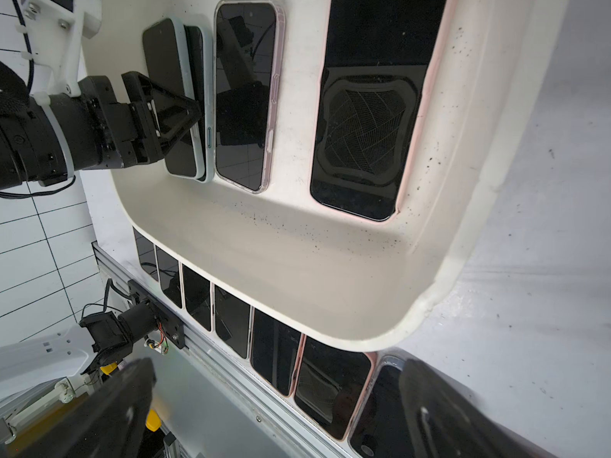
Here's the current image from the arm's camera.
Does the TCP fall short of the phone @ (249,22) after 5 in along its heading? True or false? Answer: True
Aligning with the phone @ (249,22). Lateral correction? Vertical correction? Answer: Slide 1.0 in left and 5.3 in up.
